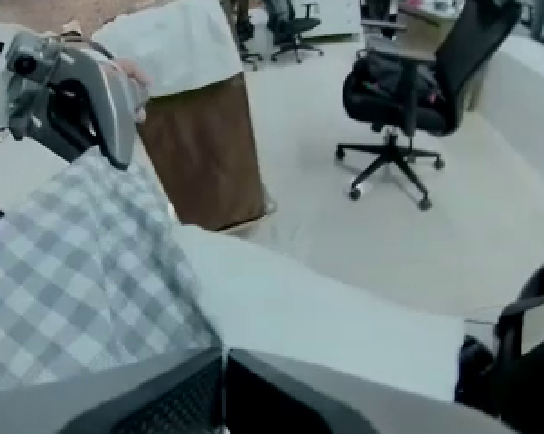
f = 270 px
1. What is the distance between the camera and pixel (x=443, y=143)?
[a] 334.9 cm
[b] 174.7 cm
[b]
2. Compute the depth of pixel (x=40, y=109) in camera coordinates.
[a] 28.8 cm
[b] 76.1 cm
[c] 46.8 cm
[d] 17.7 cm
[d]
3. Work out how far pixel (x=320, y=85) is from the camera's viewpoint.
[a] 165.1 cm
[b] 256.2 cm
[b]
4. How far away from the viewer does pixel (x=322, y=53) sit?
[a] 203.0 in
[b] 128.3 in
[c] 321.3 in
[b]
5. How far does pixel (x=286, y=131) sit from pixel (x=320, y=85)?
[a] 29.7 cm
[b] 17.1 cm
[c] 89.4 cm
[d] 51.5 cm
[c]
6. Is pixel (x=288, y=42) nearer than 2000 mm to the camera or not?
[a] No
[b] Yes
[a]
